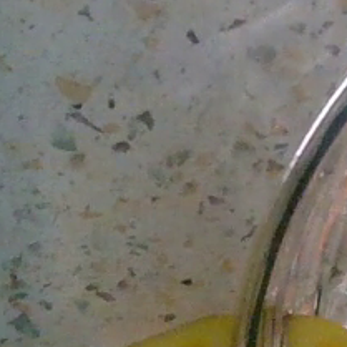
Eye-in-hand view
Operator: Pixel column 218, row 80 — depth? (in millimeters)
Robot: 82
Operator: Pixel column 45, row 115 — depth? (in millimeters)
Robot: 81
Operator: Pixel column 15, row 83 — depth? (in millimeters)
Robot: 79
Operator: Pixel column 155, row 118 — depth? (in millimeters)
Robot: 83
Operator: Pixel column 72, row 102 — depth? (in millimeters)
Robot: 81
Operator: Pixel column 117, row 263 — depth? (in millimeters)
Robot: 91
